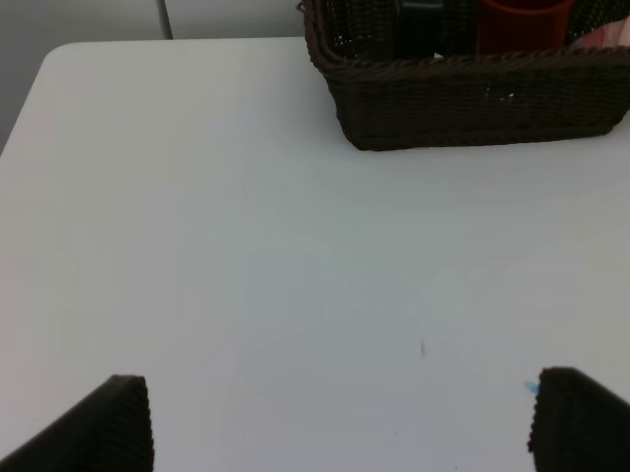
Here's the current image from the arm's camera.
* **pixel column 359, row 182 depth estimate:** 52 cm.
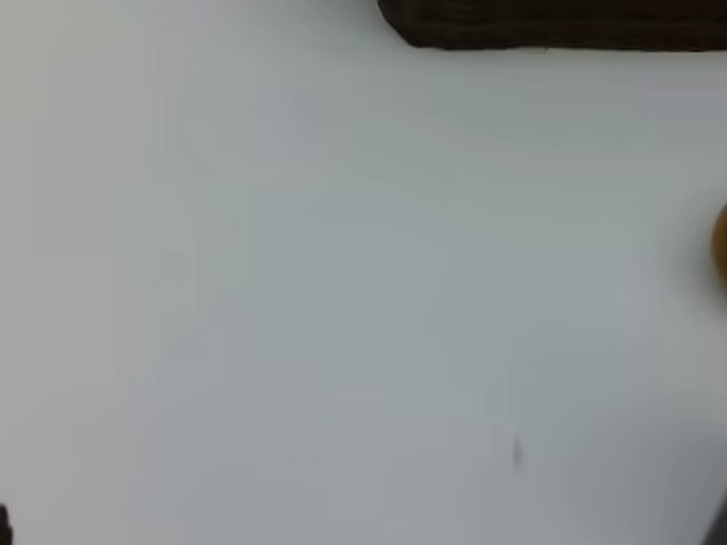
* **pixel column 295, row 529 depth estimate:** 45 cm.
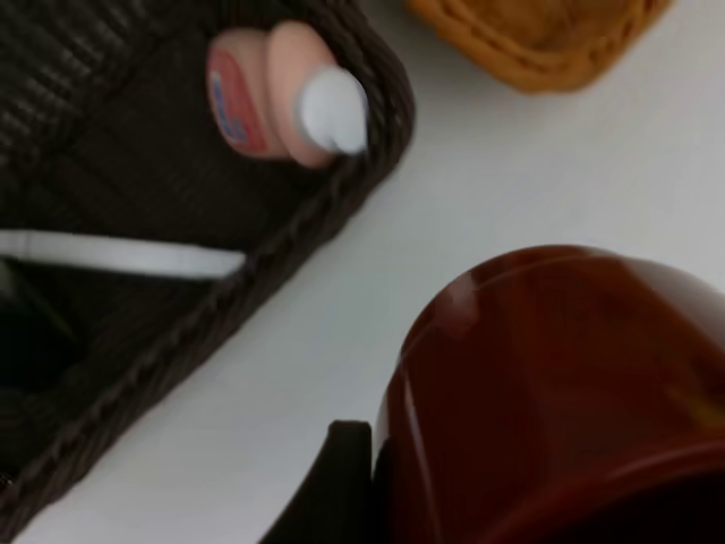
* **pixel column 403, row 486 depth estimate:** 9 cm.
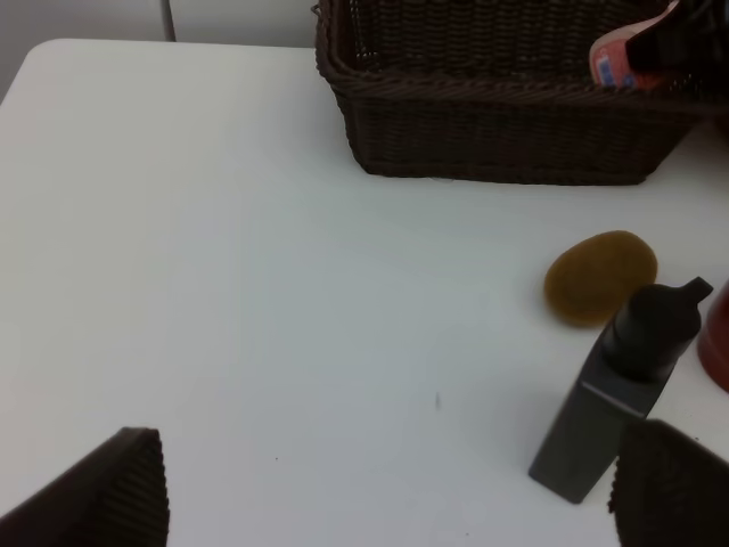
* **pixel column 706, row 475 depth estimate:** 9 cm.
